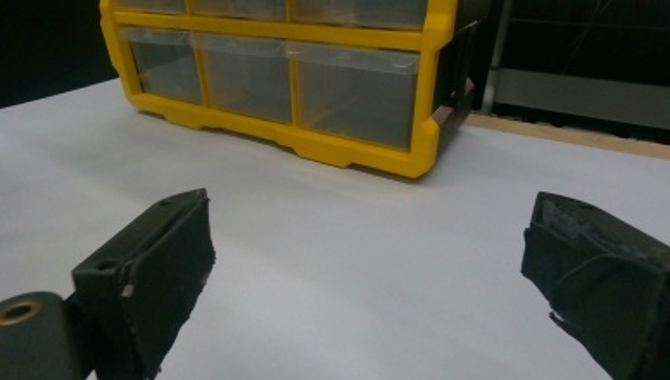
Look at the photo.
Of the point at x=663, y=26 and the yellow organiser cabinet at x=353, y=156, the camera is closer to the yellow organiser cabinet at x=353, y=156.
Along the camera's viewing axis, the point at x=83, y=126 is 44 centimeters out.
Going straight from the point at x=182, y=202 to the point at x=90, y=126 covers 44 centimeters.
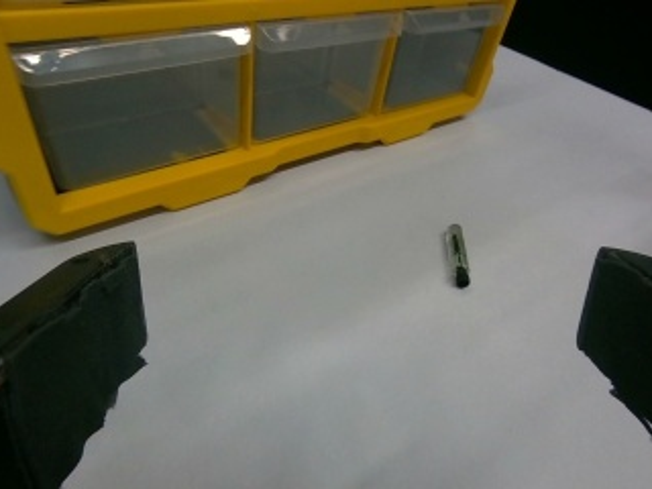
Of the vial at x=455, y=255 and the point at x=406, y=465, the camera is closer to the point at x=406, y=465.
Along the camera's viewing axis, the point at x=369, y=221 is 30 centimeters out.
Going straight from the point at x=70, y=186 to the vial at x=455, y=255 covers 23 centimeters.
